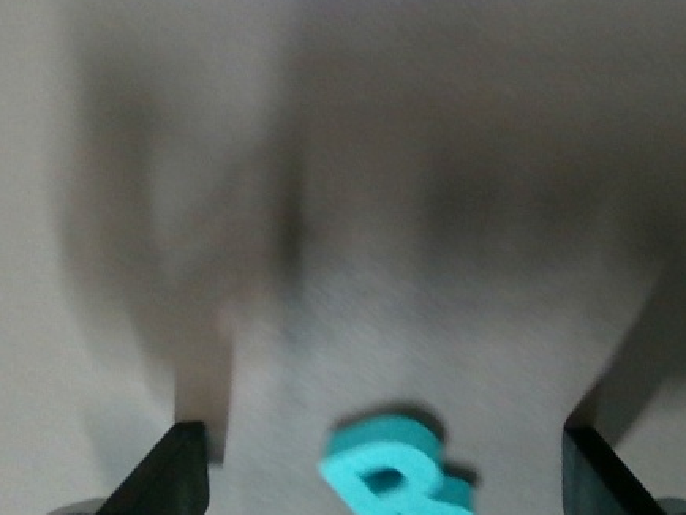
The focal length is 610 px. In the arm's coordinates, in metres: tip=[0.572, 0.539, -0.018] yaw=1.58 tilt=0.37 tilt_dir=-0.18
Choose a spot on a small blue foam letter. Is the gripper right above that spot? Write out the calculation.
Small blue foam letter: pixel (381, 463)
Going straight down, the gripper lands at: (391, 428)
Offset right in the picture ~ 0.002 m
Offset up in the picture ~ 0.022 m (measured in the arm's xy plane; from this camera angle, the point appears below the landing spot)
Picture right, in the arm's axes = (cos(yaw), sin(yaw)) = (cos(1.58), sin(1.58)) = (-0.009, 1.000)
Picture up, in the arm's axes = (-sin(yaw), cos(yaw)) = (-1.000, -0.009)
Move = offset right * picture right + offset up * picture up = 0.002 * (-0.009, 1.000) + 0.022 * (-1.000, -0.009) = (-0.022, 0.002) m
Goal = tip + move = (0.572, 0.539) + (-0.022, 0.002) = (0.550, 0.541) m
Distance to move = sqrt((-0.022)**2 + 0.002**2) = 0.022 m
Lined up (within 0.02 m)? 0.022 >= 0.02, so no
